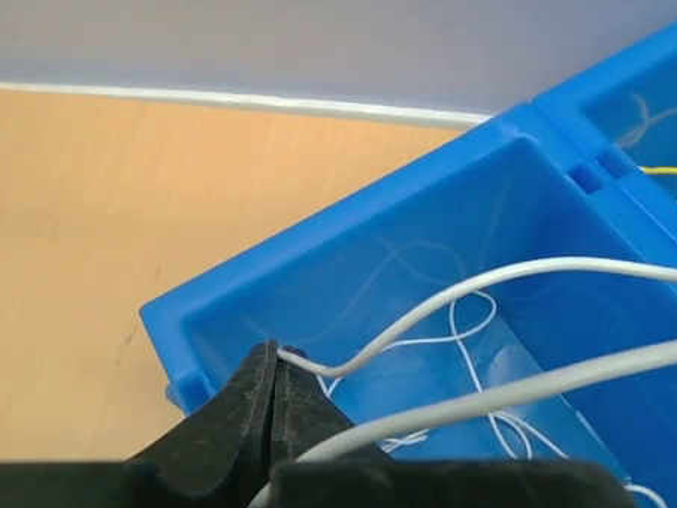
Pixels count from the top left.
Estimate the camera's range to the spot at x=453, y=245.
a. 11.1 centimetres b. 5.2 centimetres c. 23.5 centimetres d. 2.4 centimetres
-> c.
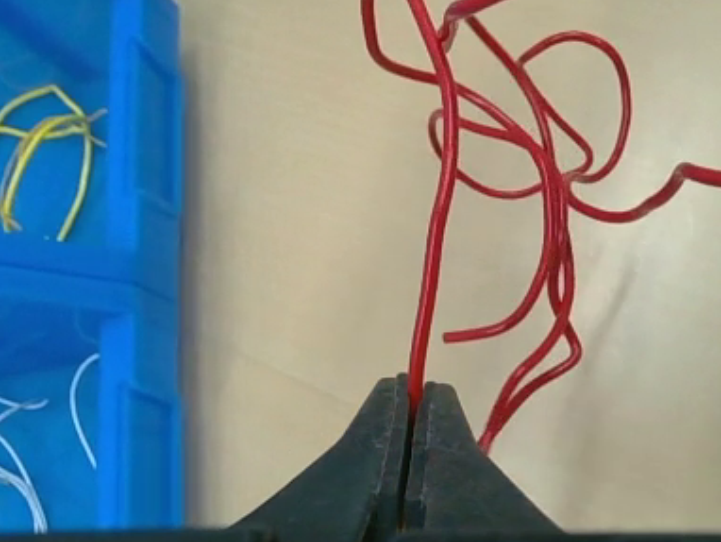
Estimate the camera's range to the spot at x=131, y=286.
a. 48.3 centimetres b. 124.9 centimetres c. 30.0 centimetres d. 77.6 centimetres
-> c.
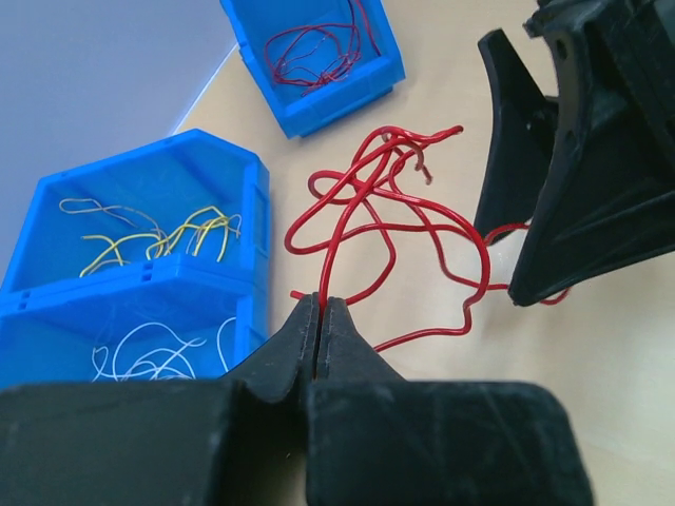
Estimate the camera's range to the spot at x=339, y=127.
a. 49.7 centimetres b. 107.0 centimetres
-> a.
